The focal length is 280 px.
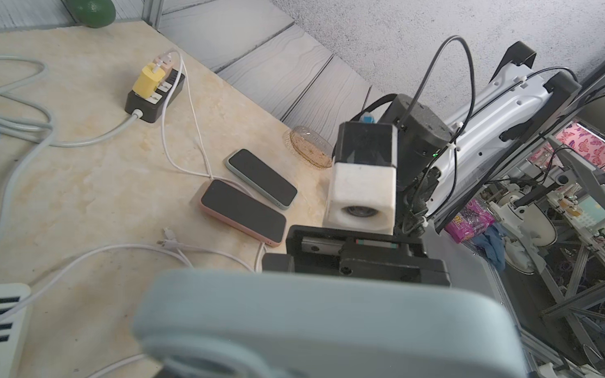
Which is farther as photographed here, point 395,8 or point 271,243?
point 395,8

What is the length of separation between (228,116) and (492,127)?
1.612ft

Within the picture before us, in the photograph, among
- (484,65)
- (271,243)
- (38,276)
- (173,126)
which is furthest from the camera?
(484,65)

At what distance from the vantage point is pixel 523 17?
66.2 centimetres

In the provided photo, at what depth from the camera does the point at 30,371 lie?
0.251 m

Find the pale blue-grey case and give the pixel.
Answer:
(343,340)

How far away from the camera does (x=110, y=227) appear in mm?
352

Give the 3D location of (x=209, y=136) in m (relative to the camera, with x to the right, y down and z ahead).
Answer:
(-0.176, -0.094, 0.538)

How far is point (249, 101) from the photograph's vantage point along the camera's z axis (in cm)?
69.5

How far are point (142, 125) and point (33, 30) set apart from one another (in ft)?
0.721

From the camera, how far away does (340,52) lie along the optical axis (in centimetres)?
91.1

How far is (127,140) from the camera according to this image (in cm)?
43.6

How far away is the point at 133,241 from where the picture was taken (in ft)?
1.171

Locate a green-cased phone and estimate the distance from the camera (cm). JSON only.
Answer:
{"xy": [261, 175], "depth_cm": 54.0}

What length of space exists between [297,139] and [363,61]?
401 millimetres

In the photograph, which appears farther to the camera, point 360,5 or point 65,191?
point 360,5

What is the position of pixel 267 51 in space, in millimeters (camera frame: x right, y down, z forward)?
(-99, -382, 818)

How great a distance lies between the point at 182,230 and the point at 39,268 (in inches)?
5.64

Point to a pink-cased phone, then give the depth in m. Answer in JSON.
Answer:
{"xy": [243, 212], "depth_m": 0.455}

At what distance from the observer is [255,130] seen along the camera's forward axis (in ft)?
2.076
